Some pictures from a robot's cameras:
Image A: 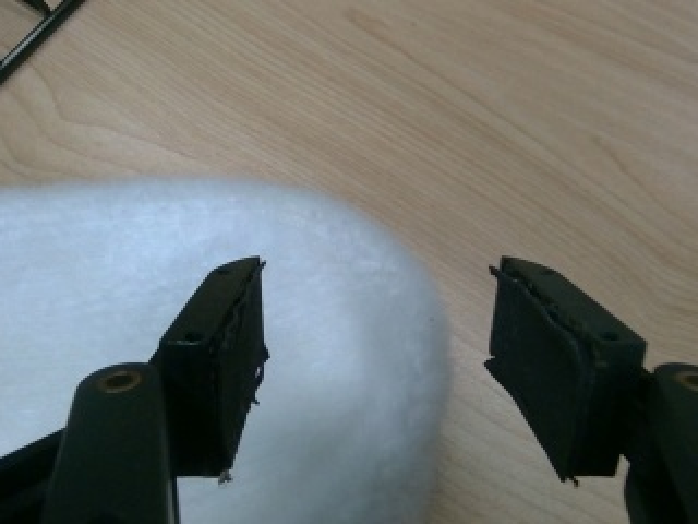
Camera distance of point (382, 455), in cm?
16.0

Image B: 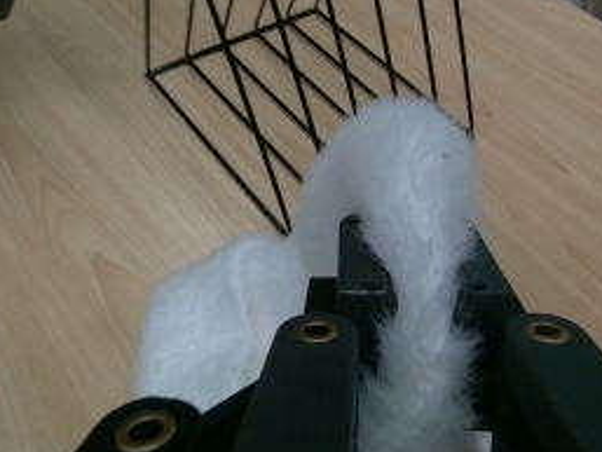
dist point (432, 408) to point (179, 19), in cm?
42.9

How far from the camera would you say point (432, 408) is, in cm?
7.9

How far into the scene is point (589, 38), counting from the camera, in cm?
42.5

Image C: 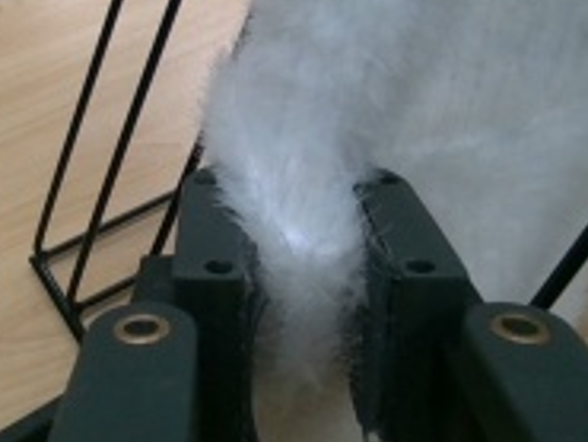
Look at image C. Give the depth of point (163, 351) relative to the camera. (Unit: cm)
6.5

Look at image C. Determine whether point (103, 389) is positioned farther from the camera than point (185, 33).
no

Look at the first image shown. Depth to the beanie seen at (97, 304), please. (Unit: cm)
17.2

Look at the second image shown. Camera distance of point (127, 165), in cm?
34.6

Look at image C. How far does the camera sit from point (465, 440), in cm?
7.3

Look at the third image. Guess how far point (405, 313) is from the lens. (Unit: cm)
7.7

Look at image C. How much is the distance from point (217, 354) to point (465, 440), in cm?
2.7

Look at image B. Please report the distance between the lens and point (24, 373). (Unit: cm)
26.9

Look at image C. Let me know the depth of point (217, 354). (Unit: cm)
7.6

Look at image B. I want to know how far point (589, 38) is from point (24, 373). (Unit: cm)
48.7

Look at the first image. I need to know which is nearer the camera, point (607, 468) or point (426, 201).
point (607, 468)

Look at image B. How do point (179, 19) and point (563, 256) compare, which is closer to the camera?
point (563, 256)

